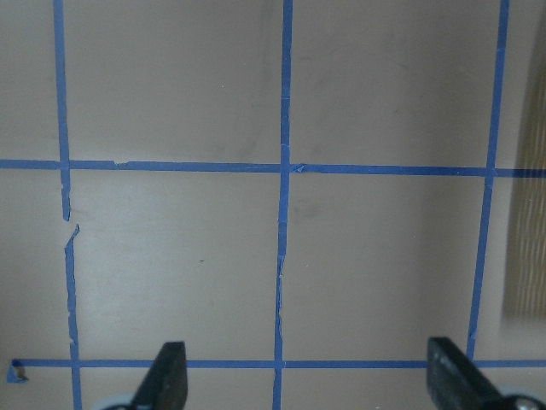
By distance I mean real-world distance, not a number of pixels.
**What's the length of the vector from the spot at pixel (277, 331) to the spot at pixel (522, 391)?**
32.9 cm

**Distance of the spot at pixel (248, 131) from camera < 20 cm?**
No

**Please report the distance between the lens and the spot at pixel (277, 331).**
48.3 cm

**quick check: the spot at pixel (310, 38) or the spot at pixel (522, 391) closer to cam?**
The spot at pixel (310, 38)

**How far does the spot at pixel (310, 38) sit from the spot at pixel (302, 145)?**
11.5 cm

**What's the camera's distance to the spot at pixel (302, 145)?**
44.8 cm

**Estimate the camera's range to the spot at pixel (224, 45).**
42.8 cm

